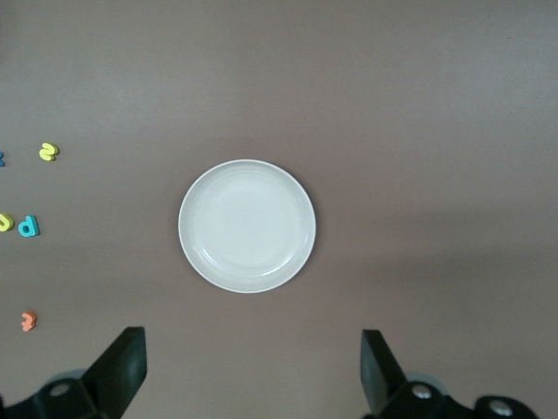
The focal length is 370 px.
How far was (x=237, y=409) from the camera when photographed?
609mm

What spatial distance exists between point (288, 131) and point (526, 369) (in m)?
0.53

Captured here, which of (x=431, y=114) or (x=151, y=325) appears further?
(x=151, y=325)

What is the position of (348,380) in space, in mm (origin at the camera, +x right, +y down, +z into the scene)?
(112, 276, 592)

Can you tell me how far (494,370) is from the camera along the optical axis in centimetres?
57.9

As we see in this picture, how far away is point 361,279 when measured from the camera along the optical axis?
561mm

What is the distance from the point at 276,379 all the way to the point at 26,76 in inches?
23.48

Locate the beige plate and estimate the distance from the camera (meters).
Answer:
(247, 226), 0.549 meters

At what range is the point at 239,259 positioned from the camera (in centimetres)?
55.9

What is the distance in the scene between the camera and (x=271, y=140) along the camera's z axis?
530mm

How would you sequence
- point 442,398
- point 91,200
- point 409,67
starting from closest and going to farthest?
point 442,398 < point 409,67 < point 91,200

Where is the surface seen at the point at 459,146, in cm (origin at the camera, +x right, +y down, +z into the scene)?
(26.1, -9.1, 52.2)

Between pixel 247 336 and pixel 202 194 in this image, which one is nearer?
pixel 202 194

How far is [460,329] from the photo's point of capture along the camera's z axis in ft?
1.87

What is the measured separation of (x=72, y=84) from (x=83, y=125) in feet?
0.19

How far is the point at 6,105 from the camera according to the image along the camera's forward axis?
0.53m

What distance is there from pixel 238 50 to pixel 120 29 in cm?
16.8

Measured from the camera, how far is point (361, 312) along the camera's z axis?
57.1 cm
